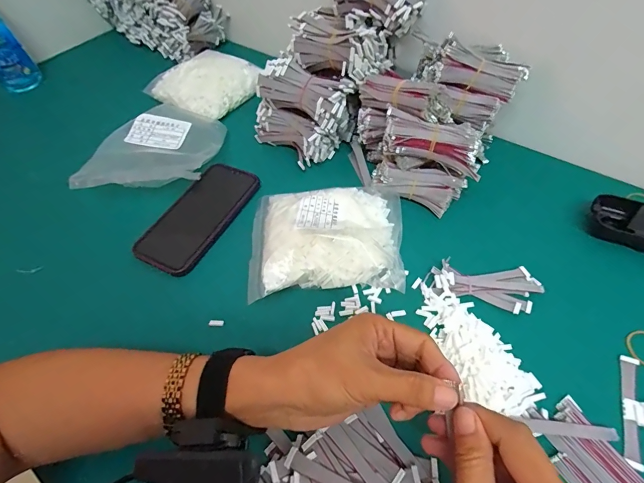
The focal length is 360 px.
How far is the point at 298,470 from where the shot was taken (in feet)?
0.832

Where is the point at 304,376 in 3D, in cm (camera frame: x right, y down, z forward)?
(-1.1, 8.4, 22.1)

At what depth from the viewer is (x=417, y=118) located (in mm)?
378

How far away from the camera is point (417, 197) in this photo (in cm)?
41.6

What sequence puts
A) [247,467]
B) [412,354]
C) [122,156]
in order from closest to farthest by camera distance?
[247,467]
[412,354]
[122,156]

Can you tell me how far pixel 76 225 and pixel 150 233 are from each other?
588mm

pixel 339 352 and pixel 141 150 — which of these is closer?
pixel 339 352

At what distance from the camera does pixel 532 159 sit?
0.458m

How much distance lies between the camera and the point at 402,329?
24.9 centimetres

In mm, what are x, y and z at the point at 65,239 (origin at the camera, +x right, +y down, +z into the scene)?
(-607, -4, 852)

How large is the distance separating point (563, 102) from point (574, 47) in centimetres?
5.8

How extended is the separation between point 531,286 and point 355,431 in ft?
0.726

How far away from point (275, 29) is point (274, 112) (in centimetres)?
40.5

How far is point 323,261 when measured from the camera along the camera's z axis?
363mm

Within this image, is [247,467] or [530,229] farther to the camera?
[530,229]

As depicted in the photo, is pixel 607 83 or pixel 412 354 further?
pixel 607 83

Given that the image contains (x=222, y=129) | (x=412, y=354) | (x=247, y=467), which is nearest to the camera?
(x=247, y=467)

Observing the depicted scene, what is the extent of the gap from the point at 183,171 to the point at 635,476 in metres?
0.475

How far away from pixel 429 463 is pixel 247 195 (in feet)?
1.103

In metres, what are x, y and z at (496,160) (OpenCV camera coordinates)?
(0.230, -0.107, 0.469)

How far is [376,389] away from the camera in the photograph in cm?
21.4

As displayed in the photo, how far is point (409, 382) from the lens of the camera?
0.704ft

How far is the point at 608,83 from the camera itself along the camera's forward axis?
1.314 ft
